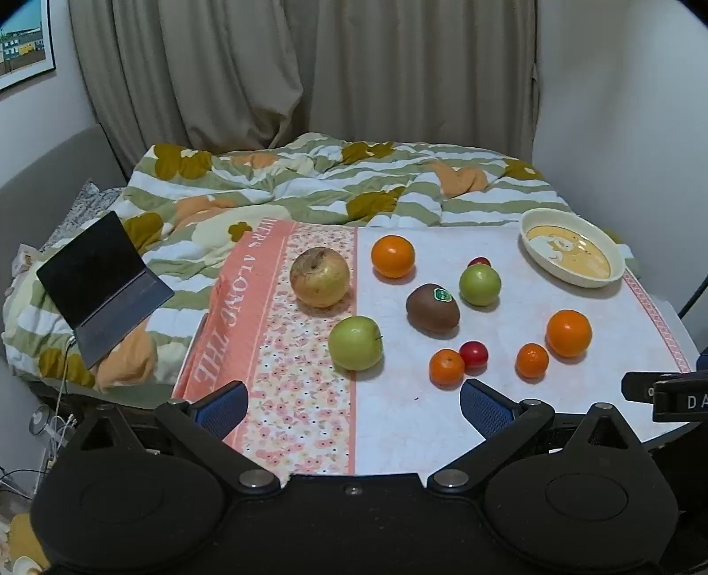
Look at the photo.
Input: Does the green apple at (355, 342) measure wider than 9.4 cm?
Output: no
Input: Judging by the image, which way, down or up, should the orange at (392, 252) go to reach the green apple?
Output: down
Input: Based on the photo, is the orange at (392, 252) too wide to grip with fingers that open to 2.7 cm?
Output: yes
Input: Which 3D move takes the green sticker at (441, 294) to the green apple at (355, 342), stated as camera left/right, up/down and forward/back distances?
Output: left 9.5 cm, down 4.8 cm, back 4.3 cm
